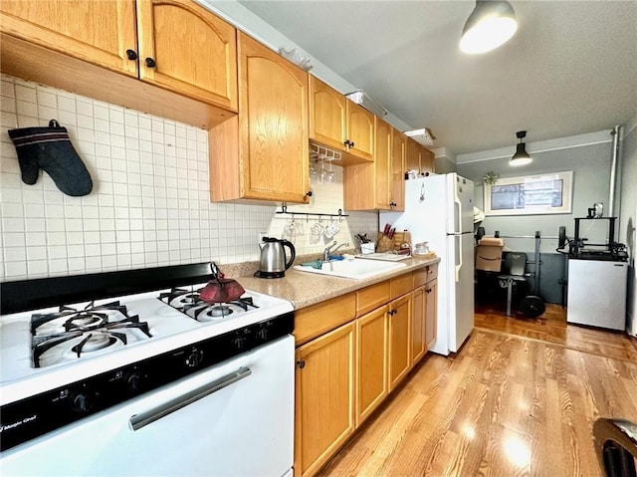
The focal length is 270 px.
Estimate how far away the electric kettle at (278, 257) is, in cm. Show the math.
Opposite edges: (275, 237), (275, 278)
Real size ≈ 22.2 cm
Apparent size = 278 - 237 = 41 px
Depth = focal length × real size / apparent size = 270 × 22.2 / 41 = 146.2 cm
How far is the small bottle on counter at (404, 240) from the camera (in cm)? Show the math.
Opposite edges: (403, 229), (405, 253)
Real size ≈ 22.2 cm
Apparent size = √((405 - 403)² + (253 - 229)²) = 24 px
Depth = focal length × real size / apparent size = 270 × 22.2 / 24 = 249.8 cm
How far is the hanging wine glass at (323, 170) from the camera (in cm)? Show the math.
Opposite edges: (322, 154), (323, 182)
Real size ≈ 21.4 cm
Apparent size = √((323 - 322)² + (182 - 154)²) = 28 px
Depth = focal length × real size / apparent size = 270 × 21.4 / 28 = 206.4 cm
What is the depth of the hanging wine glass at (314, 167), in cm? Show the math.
Opposite edges: (313, 149), (314, 181)
Real size ≈ 23.7 cm
Apparent size = √((314 - 313)² + (181 - 149)²) = 32 px
Depth = focal length × real size / apparent size = 270 × 23.7 / 32 = 200.0 cm
